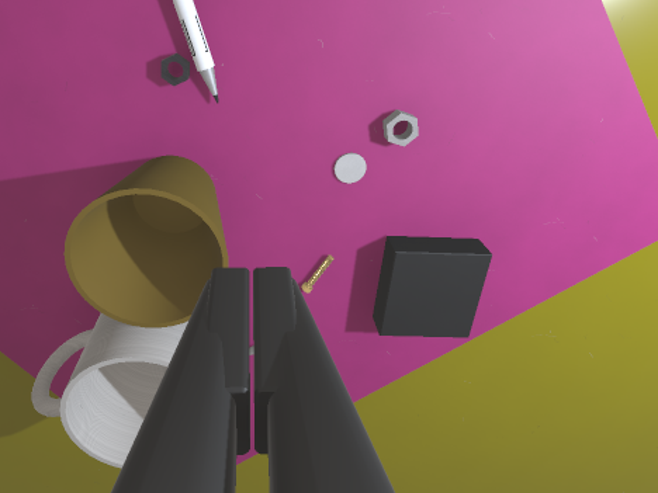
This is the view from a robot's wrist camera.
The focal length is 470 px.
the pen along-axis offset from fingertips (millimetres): 201
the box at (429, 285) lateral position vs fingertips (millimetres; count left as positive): -124
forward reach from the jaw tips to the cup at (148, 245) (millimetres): 187
